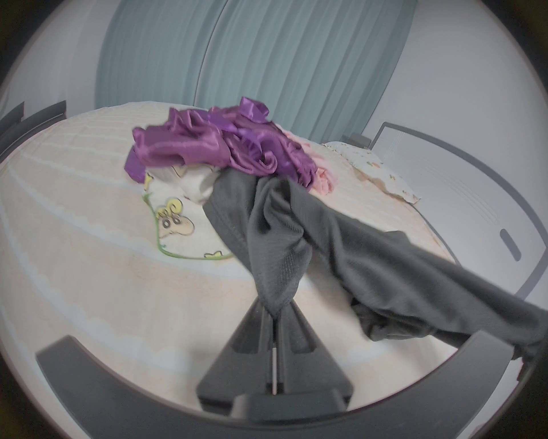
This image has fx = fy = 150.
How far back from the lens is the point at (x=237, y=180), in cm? 14.8cm
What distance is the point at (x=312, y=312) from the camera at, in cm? 11.5cm
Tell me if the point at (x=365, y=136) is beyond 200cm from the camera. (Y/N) N
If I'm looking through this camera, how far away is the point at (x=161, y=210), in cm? 12.0cm
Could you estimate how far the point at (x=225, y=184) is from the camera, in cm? 14.4cm
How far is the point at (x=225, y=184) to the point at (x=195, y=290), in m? 0.101m
